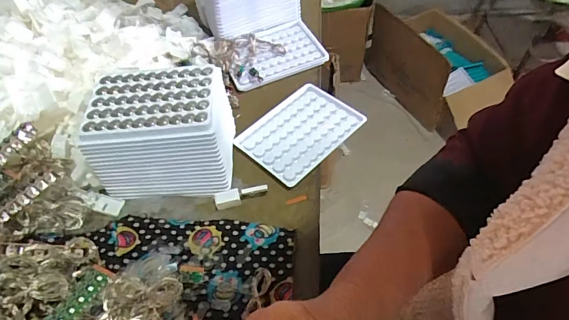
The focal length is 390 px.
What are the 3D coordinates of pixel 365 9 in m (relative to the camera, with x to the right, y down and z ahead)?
(0.262, -0.486, 1.245)

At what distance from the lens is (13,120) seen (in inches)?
15.22

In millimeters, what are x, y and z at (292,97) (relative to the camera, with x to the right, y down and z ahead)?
(10, -77, 476)

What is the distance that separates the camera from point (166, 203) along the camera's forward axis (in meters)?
0.407

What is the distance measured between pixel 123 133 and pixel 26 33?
9.35 inches

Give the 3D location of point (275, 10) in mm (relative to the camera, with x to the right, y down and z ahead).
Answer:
(-12, -211, 545)

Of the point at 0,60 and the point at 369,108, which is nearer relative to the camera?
the point at 0,60

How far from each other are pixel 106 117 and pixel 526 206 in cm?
34.1

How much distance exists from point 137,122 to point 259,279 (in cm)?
18.1

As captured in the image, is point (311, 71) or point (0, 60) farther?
point (311, 71)

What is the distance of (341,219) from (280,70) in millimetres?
732

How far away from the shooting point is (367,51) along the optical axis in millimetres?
1431

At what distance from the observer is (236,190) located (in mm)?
389

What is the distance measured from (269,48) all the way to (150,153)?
0.244 m

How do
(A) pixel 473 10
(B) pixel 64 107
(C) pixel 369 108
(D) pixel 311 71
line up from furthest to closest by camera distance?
(A) pixel 473 10 → (C) pixel 369 108 → (D) pixel 311 71 → (B) pixel 64 107

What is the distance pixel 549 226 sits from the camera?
0.655 ft

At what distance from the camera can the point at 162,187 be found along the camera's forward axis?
0.403 metres

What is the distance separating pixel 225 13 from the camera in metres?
0.516

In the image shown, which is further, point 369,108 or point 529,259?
point 369,108

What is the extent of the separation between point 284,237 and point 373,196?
885mm

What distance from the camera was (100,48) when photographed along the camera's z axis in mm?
459

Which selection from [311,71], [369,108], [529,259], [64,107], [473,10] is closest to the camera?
[529,259]

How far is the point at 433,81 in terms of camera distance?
1369 mm
